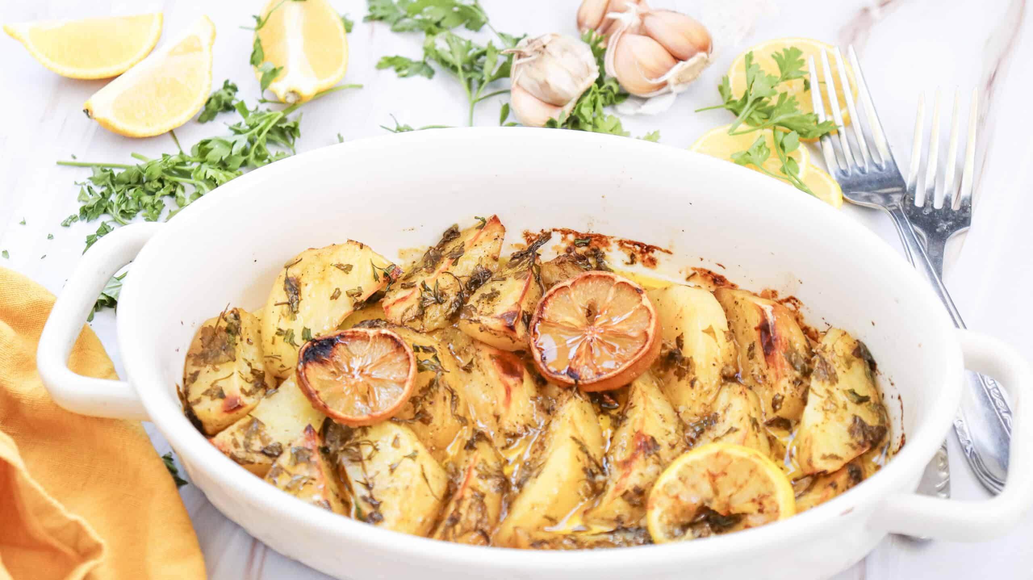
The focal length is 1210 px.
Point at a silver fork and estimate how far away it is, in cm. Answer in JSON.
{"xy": [895, 202], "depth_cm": 51.8}
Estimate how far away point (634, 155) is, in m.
0.45
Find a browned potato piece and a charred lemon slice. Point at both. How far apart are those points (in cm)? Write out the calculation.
Browned potato piece: at (636, 455), depth ~ 39.6 cm
Charred lemon slice: at (717, 493), depth ~ 37.5 cm
Difference across the image ~ 2.5 cm
Depth difference = 39.6 - 37.5 = 2.1 cm
Distance = sqrt(difference across the image**2 + depth difference**2) = sqrt(2.5**2 + 2.1**2) = 3.3 cm
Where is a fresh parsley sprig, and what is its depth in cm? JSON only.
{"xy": [772, 114], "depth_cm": 53.6}
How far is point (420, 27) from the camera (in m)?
0.60
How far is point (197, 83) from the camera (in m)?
0.55
